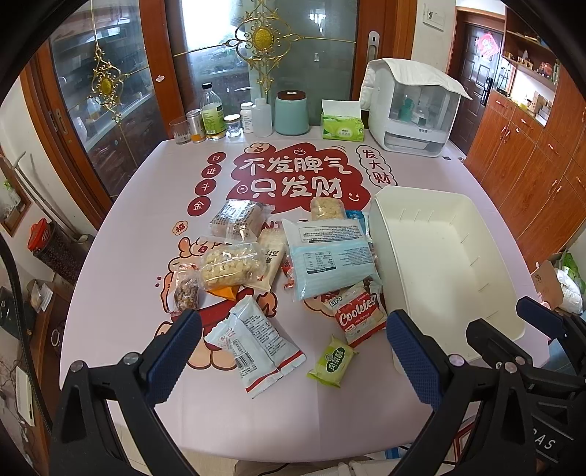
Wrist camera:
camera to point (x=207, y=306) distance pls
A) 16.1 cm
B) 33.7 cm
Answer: B
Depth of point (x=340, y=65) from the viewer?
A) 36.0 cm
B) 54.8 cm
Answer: B
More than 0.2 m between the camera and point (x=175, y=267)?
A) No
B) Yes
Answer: B
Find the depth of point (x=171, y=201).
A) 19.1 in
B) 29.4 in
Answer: A
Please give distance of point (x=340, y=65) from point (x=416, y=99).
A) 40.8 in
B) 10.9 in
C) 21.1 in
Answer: B
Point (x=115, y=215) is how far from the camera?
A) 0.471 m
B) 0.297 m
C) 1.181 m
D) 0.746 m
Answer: A
